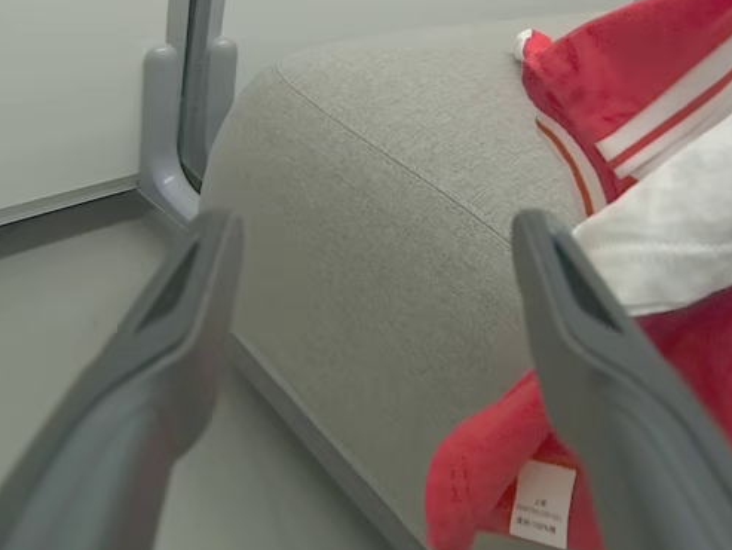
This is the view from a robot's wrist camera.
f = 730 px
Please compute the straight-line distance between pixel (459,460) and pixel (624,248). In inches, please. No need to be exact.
roughly 4 inches
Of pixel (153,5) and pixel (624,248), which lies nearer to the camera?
pixel (624,248)
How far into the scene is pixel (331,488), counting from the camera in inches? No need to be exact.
roughly 26 inches
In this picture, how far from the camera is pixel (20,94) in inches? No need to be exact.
roughly 27 inches
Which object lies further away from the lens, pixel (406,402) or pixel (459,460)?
pixel (406,402)
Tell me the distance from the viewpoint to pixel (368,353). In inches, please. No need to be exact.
roughly 19 inches
